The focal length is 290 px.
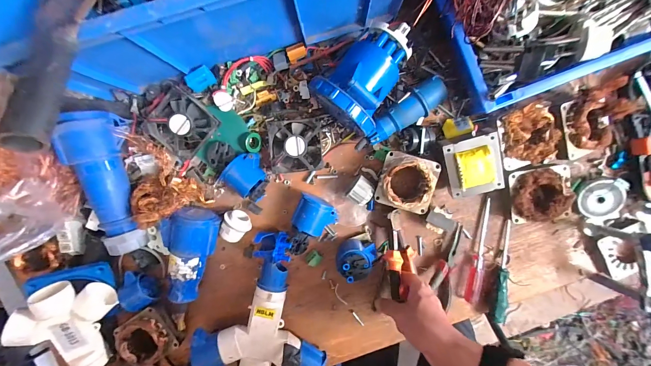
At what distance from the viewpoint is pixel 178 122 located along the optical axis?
424 mm

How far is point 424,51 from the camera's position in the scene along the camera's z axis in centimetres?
44.8

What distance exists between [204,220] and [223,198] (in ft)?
0.196

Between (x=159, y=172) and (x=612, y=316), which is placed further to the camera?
(x=612, y=316)

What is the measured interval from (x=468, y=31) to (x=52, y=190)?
56.4 cm

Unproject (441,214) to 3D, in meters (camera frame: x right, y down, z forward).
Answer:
(0.179, 0.049, 0.443)

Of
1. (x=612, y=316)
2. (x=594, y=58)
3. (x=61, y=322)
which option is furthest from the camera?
(x=612, y=316)

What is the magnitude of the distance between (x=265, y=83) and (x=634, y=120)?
1.854 feet

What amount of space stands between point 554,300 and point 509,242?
1.019 meters

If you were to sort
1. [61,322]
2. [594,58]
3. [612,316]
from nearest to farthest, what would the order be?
[594,58] < [61,322] < [612,316]

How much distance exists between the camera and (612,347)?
1.226 metres

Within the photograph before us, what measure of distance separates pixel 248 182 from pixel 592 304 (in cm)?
150.7

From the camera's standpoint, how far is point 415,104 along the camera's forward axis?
1.351ft

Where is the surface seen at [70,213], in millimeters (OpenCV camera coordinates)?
(-378, 45, 426)

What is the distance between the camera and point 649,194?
0.434 m

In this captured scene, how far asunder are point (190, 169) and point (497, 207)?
0.505 m

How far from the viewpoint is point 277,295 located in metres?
0.448

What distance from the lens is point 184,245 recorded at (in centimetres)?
43.1

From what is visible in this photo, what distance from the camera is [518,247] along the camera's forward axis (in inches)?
18.75

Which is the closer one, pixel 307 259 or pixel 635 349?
pixel 307 259

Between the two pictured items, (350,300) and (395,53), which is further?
(350,300)

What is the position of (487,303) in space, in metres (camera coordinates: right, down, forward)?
(0.268, 0.200, 0.476)

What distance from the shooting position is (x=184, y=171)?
1.548 ft
